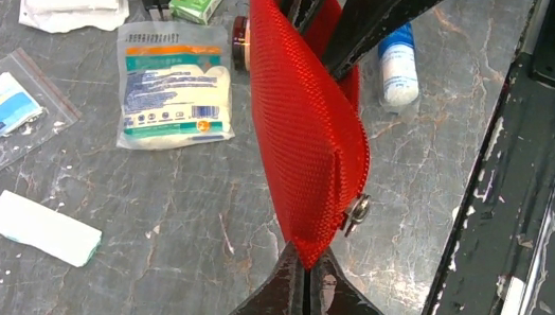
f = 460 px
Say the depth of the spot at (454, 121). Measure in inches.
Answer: 15 inches.
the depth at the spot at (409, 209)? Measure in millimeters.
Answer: 359 millimeters.
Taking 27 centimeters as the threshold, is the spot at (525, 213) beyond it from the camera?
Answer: Yes.
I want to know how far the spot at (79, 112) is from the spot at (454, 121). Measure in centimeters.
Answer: 32 centimeters.
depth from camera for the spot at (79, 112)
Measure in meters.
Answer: 0.40 meters.
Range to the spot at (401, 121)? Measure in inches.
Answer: 15 inches.
